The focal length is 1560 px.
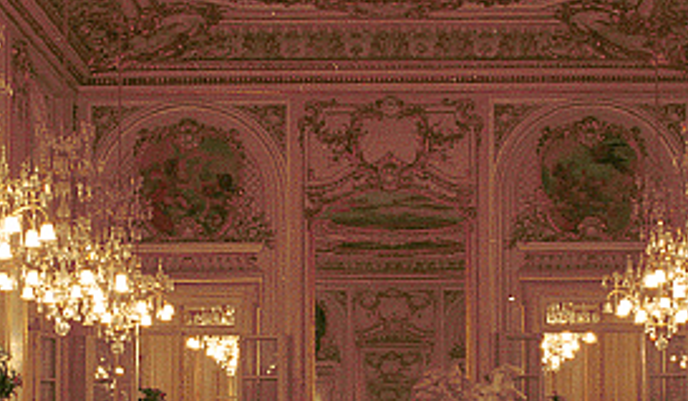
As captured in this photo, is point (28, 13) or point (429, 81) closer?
point (28, 13)

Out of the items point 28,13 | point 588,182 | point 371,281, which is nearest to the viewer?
point 28,13

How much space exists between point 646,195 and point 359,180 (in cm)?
397

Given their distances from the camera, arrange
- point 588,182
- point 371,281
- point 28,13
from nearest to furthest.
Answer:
point 28,13 → point 588,182 → point 371,281

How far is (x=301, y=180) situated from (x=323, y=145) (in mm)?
592

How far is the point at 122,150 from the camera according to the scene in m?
22.1

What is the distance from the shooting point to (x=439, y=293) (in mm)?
36789

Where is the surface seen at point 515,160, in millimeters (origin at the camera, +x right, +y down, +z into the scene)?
(2391, -563, 21701)

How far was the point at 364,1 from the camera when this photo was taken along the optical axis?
67.9 feet

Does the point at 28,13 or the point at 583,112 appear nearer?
the point at 28,13

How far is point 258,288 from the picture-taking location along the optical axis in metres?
21.8

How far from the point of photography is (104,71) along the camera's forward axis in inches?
865

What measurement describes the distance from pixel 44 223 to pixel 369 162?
9358 mm

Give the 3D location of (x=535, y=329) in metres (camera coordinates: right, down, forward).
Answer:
(2.67, 1.79, 21.65)

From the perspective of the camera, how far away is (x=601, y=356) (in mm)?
27510

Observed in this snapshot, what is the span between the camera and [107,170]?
71.8 ft

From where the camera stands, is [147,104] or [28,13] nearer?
[28,13]

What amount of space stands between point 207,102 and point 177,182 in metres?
1.21

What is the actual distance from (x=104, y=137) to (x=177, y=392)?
28.7ft

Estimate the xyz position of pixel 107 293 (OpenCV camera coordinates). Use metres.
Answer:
(-2.39, 0.94, 15.88)

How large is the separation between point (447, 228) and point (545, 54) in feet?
36.3

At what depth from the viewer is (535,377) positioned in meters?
21.4

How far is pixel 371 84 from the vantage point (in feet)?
71.9
